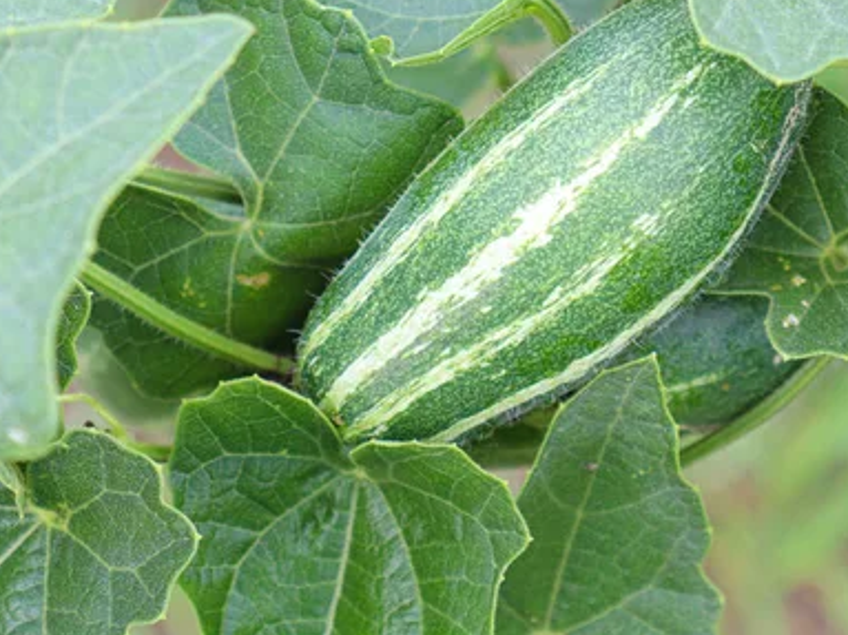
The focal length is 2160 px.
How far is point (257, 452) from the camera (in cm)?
33.5
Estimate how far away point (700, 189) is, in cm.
32.3
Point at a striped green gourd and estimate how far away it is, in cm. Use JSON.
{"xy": [552, 231], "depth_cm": 32.3}
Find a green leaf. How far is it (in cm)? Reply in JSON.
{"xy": [596, 625], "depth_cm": 35.4}
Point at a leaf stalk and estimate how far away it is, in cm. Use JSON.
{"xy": [182, 324], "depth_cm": 34.6}
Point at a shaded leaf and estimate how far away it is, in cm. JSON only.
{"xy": [282, 175], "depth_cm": 34.4}
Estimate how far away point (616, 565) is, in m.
0.348
